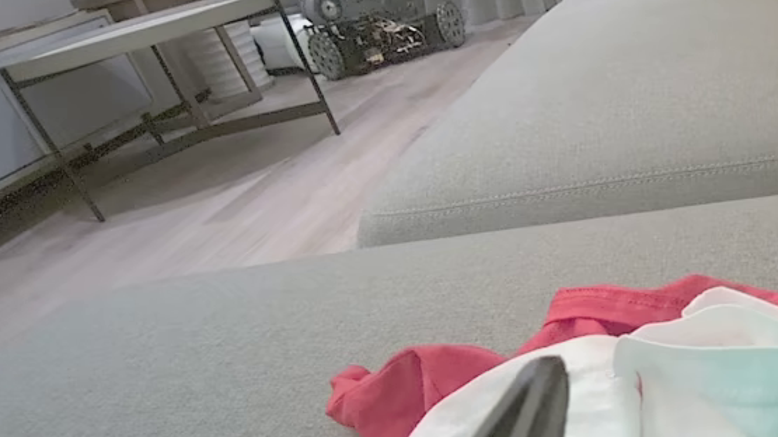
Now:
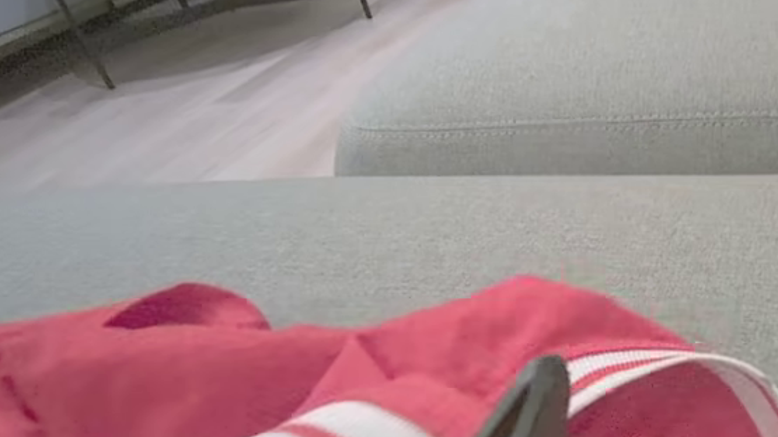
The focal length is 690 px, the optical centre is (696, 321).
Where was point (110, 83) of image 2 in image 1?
[100, 216]
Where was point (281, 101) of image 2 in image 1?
[268, 215]
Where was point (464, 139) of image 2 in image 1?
[462, 213]
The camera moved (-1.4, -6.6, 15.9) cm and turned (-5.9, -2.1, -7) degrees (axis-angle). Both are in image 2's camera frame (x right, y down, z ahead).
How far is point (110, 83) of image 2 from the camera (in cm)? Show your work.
In image 1: (100, 216)
Lens distortion: too large to triangulate
Estimated depth ≈ 183.3 cm
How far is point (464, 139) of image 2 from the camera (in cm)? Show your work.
In image 1: (462, 213)
Lens distortion: small
Corrected for the turn = (462, 213) rotated by (5.9, 2.1, 7) degrees = (504, 114)
Parallax in x = 504 − 464 = 40 px
Pixels from centre = 504 − 696 = -192 px
Depth = (focal length × move right − pixels from centre × move ahead) ÷ parallax = (690 × (-1.4) − (-192) × 15.9) ÷ 40 = (-966 − (-3052.8)) ÷ 40 = 2086.8 ÷ 40 = 52.2 cm
